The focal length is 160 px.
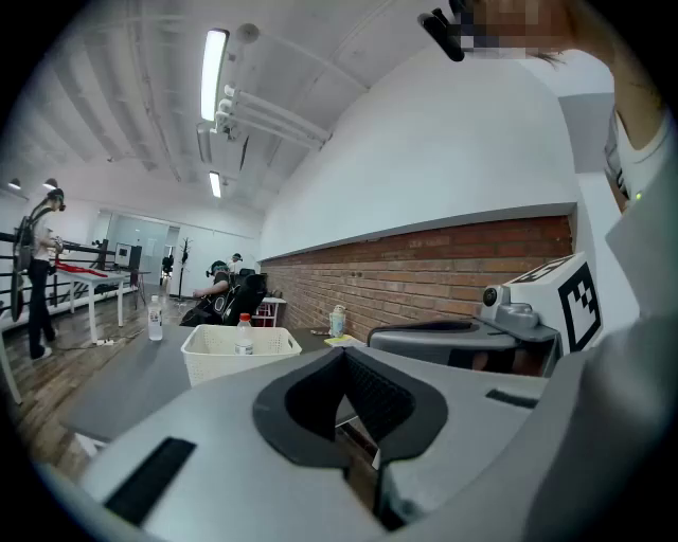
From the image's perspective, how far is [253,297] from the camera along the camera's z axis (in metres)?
1.516

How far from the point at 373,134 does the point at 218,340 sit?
5.140ft

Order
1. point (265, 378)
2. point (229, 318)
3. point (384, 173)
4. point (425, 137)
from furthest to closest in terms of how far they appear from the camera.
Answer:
point (229, 318), point (384, 173), point (425, 137), point (265, 378)

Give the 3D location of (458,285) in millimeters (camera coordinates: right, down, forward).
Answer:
(503, 71, 592)

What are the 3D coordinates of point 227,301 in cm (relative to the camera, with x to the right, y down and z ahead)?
(-121.9, 35.1, 150.4)

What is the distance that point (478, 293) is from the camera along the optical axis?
1.702ft

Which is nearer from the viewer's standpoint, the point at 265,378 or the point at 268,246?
the point at 265,378

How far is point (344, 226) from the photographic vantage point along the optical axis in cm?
110.8

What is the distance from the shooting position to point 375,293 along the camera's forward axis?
3.157 feet

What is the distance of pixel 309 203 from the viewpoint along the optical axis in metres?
1.721

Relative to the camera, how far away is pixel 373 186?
0.923 m

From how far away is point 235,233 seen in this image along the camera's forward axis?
14.344 feet

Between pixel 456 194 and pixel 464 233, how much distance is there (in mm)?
179

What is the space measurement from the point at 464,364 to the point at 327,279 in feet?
4.447

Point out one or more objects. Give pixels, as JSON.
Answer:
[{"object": "box", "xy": [228, 357]}]

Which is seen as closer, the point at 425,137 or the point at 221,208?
the point at 425,137

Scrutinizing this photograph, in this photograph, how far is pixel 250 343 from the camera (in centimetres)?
47.8

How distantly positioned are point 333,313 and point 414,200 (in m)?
0.834
